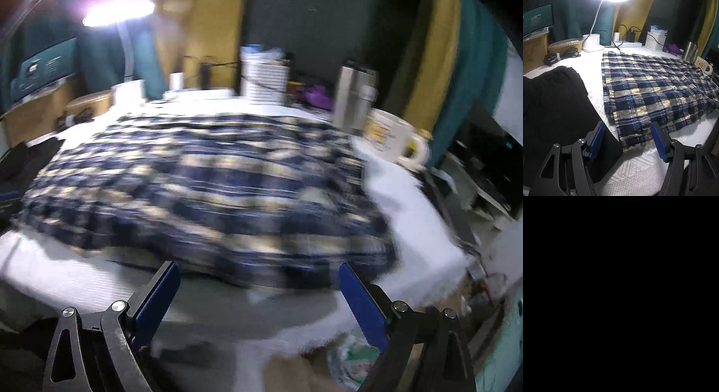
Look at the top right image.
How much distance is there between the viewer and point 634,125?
129mm

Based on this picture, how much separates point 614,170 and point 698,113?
21.2cm

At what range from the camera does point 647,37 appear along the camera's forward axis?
492 mm

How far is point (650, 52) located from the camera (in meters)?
0.47

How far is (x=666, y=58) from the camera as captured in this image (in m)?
0.37

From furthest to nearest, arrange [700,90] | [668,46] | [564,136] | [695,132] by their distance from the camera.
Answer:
[668,46]
[700,90]
[695,132]
[564,136]

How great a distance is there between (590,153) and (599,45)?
478 mm

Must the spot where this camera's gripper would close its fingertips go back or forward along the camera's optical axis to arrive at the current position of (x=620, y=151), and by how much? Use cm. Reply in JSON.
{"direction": "back", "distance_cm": 2.4}

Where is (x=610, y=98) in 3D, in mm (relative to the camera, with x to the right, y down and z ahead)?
(-18, 1, 157)

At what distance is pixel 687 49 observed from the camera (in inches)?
16.54

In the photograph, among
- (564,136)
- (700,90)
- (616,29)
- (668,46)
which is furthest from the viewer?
(668,46)

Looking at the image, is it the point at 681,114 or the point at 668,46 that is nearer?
the point at 681,114

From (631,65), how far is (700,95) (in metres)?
0.22

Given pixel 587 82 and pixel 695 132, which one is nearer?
pixel 695 132

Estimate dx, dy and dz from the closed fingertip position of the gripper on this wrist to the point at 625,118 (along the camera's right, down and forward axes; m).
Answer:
(-0.004, -0.008, 0.006)

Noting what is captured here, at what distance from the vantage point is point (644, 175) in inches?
3.45

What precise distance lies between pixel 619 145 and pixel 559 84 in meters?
0.17

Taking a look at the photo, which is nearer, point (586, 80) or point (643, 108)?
point (643, 108)

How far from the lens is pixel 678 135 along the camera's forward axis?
13.4cm

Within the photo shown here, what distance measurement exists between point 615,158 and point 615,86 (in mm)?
126

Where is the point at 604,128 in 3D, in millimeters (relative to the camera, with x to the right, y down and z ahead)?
(-22, 41, 120)

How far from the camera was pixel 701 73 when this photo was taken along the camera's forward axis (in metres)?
0.32

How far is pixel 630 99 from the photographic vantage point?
0.16 meters

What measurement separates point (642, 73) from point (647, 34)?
412 millimetres

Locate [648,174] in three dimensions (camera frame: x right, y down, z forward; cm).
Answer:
(3.4, 10.2, 8.9)

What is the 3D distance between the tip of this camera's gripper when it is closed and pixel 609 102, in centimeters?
5.0

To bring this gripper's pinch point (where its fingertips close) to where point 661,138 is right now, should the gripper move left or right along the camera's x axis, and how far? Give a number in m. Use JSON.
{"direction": "right", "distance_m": 0.029}
